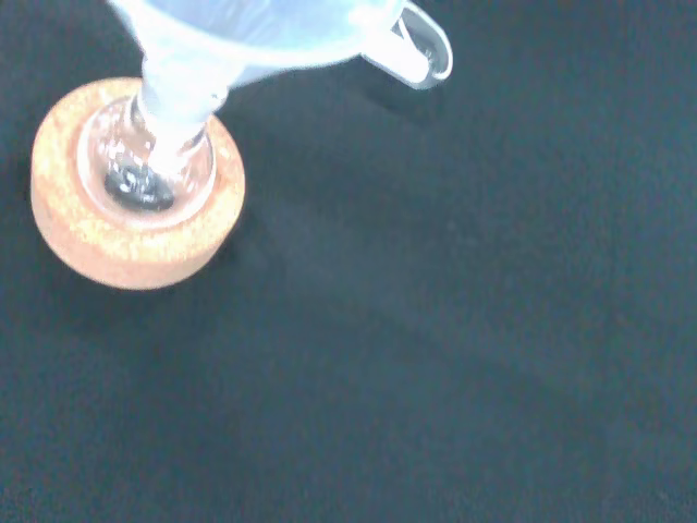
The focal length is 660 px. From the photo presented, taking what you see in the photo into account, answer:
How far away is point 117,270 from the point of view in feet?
0.82

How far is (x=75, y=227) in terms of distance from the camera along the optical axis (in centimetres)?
23.8

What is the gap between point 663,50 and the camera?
1.637 ft

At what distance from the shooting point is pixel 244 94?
324 millimetres

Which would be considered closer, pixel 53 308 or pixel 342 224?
pixel 53 308

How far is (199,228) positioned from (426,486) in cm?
15.1

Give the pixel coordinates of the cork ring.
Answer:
(131, 222)

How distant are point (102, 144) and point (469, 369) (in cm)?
19.7

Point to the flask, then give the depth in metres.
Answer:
(151, 162), 0.241 metres

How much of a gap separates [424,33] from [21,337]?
0.851 ft

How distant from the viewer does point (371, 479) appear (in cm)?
28.8

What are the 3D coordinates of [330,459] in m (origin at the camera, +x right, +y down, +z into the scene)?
(-0.009, 0.083, 0.283)

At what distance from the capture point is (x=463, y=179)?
1.212 feet

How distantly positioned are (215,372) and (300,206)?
9.0 cm

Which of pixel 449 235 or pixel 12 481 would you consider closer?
pixel 12 481

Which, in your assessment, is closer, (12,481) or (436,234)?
(12,481)

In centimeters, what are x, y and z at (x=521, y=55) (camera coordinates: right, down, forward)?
(10.8, -13.2, 42.5)

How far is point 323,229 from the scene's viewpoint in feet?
1.05

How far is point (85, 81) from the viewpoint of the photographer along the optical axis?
0.953 feet
